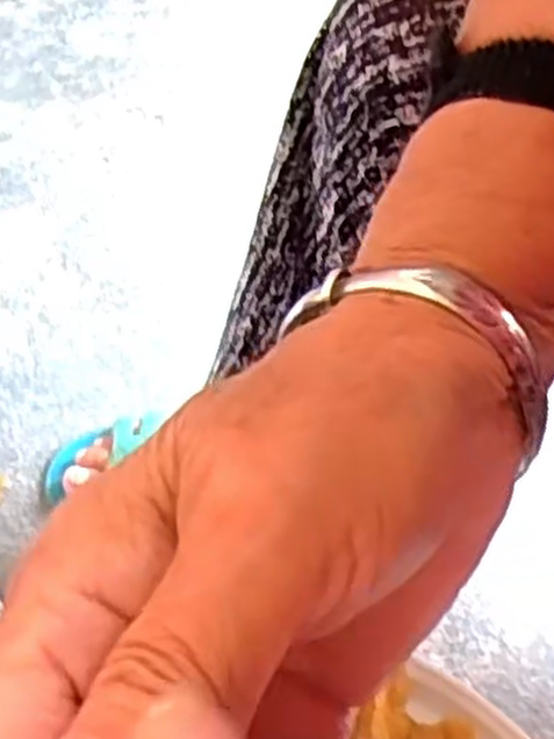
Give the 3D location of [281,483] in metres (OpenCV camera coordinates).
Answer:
(0.001, 0.016, 0.142)

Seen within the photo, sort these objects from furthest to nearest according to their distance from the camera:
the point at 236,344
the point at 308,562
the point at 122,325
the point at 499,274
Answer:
the point at 122,325, the point at 236,344, the point at 499,274, the point at 308,562

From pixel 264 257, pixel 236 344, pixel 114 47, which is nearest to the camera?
pixel 264 257

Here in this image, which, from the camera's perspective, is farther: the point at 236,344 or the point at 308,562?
the point at 236,344

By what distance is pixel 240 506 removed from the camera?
0.141 meters

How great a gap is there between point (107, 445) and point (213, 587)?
21.27 inches

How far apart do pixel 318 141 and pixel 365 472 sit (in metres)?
0.243

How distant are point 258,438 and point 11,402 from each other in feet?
1.944

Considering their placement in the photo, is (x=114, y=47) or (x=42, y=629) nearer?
(x=42, y=629)

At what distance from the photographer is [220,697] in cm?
13.8

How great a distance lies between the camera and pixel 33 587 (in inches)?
5.96

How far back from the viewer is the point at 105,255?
78.7cm

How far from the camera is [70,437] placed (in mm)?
692

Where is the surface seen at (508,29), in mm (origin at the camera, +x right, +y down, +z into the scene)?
(56, -82, 217)

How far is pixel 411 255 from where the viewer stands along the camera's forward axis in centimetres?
18.4

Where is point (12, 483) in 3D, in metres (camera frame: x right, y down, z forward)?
(-0.186, 0.078, 0.669)

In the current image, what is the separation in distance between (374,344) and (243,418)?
0.097ft

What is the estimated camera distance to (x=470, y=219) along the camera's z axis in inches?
7.33

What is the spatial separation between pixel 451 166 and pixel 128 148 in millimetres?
703

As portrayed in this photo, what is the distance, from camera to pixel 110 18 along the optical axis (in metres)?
0.969

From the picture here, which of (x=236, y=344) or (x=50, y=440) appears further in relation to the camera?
(x=50, y=440)

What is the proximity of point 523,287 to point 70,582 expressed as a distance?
0.331ft

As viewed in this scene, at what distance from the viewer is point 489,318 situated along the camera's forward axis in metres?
0.179
